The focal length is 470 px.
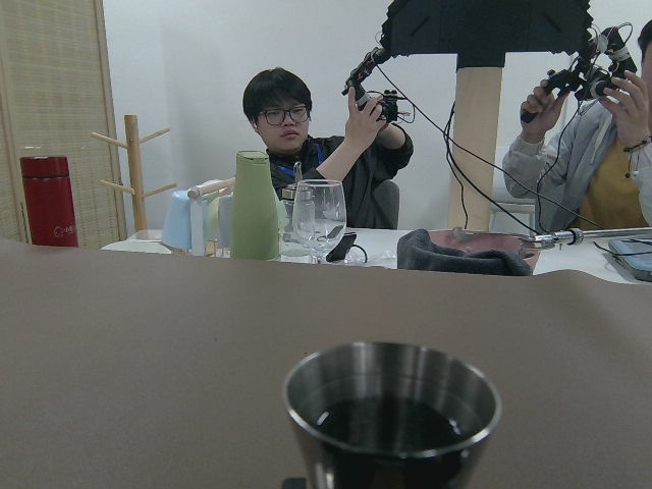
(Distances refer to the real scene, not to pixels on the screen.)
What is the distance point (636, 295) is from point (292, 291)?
355 millimetres

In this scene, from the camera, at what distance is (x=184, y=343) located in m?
0.383

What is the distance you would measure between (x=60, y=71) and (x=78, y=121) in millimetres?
167

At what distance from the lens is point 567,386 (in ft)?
1.055

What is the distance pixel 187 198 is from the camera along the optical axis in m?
0.746

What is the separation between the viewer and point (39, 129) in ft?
4.947

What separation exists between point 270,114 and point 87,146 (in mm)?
769

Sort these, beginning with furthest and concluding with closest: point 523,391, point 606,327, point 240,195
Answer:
1. point 240,195
2. point 606,327
3. point 523,391

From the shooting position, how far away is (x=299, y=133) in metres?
1.385

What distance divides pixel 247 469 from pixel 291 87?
1225 millimetres

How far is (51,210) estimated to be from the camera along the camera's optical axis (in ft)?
2.324

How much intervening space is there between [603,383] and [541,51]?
0.907 m

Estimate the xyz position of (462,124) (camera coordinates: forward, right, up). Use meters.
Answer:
(1.092, 0.312, 0.282)

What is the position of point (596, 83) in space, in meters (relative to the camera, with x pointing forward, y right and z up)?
(1.043, 0.596, 0.363)

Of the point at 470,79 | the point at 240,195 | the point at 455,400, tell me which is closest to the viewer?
the point at 455,400

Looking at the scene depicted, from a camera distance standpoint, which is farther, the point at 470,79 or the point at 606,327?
the point at 470,79

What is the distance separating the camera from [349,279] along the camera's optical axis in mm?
538

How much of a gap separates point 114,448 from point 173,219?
0.545 metres

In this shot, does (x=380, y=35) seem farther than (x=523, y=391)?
Yes

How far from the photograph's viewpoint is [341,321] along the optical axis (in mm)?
425

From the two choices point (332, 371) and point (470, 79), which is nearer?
point (332, 371)

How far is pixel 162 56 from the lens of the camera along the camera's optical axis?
247.5cm

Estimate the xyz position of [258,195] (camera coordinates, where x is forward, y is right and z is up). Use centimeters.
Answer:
(65.2, -9.4, 7.2)
